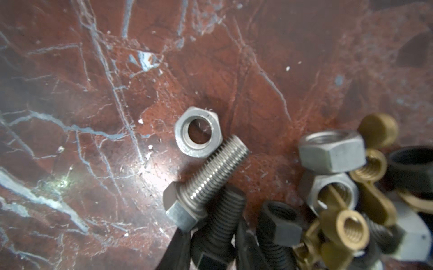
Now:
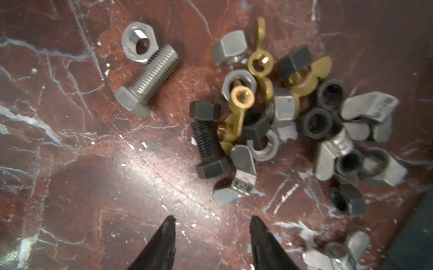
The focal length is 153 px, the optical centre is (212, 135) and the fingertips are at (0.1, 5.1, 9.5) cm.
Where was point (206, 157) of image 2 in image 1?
out of view
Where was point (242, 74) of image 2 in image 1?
[343, 183]
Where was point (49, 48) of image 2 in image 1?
[80, 124]
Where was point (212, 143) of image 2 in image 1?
[290, 268]
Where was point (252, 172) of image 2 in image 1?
out of view
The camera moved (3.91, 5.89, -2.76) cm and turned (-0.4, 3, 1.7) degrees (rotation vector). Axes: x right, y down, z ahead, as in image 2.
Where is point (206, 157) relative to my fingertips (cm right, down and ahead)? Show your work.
In image 1: out of view, so can't triangulate
Depth ≈ 11.1 cm
Right of the camera = (x - centre x) × depth / focal length = (206 - 212) × 11.1 / 153 = -0.4 cm
Down from the camera = (y - centre y) × depth / focal length = (157 - 135) × 11.1 / 153 = 1.6 cm
From the fingertips = (right, down, depth) - fingertips = (-0.4, 1.6, 11.1) - (0.1, 5.1, 9.5) = (-0.5, -3.5, 1.6) cm
Between the fingers? no
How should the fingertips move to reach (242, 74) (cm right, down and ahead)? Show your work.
In image 1: (343, 183)
Lens distortion: small
Without the rotation = (343, 183) rotated by (0.4, -3, -1.7) degrees = (331, 176)
Shift in y = 176 - 74 = 102 px
Pixels from centre = 176 - 135 = 41 px
Depth = (focal length × move down - pixels from centre × move ahead) / shift = (153 × 5.89 - 41 × (-2.76)) / 102 = (901.17 - (-113.16)) / 102 = 1014.33 / 102 = 9.9 cm
Right of the camera ≈ 2.0 cm
Down from the camera ≈ -3.7 cm
From the fingertips = (right, down, depth) - fingertips = (2.0, -3.7, 9.9) - (0.1, 5.1, 9.5) = (1.9, -8.8, 0.4) cm
Between the fingers? no
